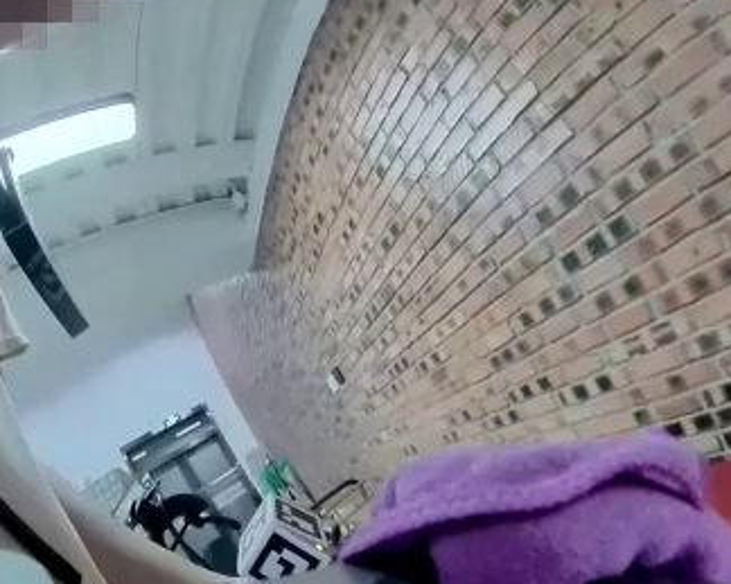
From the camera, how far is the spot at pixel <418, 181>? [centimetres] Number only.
103.8
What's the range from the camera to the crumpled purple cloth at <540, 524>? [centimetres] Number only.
6.3
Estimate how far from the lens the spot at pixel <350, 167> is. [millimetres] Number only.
1315
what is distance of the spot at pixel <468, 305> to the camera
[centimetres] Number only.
99.4
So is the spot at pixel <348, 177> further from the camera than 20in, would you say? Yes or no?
yes
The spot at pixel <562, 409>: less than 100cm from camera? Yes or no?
yes
